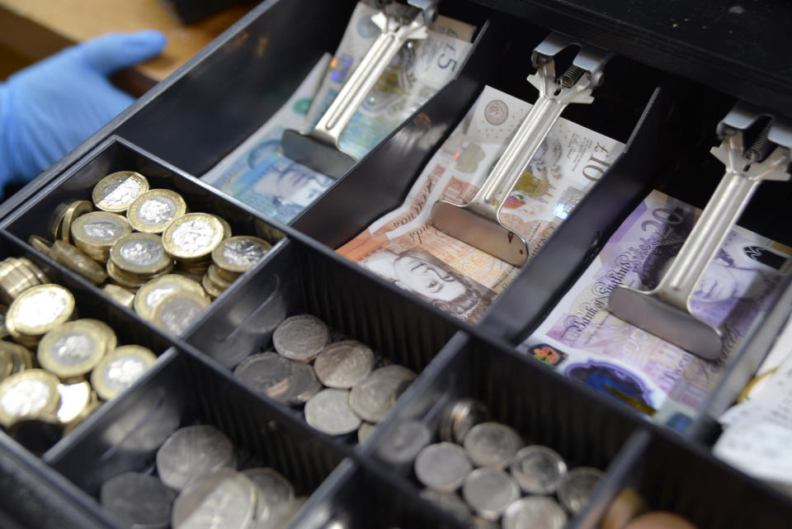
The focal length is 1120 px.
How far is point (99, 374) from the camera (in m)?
0.382
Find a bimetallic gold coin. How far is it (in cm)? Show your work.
Location: (161, 291)
Edge pixels: (134, 304), (193, 281)
Span in pixels = sqrt((193 - 134)**2 + (304 - 281)**2) = 63 px
True span ~ 2.3 cm
Distance from the camera = focal length * true span / span in pixels = 1120 * 2.3 / 63 = 40.9 cm
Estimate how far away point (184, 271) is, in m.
0.420
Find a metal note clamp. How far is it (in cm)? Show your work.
Location: (522, 148)
Edge pixels: (471, 244), (582, 44)
Span in pixels = sqrt((582 - 471)**2 + (244 - 44)**2) = 229 px
True span ~ 8.8 cm
Distance from the camera = focal length * true span / span in pixels = 1120 * 8.8 / 229 = 43.0 cm
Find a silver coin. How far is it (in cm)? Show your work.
Location: (193, 455)
Edge pixels: (157, 469), (229, 441)
Span in pixels = sqrt((229 - 157)**2 + (469 - 441)**2) = 77 px
True span ~ 2.7 cm
Distance from the camera = focal length * true span / span in pixels = 1120 * 2.7 / 77 = 39.3 cm
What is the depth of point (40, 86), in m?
0.554
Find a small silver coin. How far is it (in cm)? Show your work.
Location: (216, 503)
Edge pixels: (172, 513), (256, 492)
Span in pixels = sqrt((256 - 172)**2 + (513 - 492)**2) = 87 px
True span ~ 2.8 cm
Distance from the camera = focal length * true span / span in pixels = 1120 * 2.8 / 87 = 36.0 cm
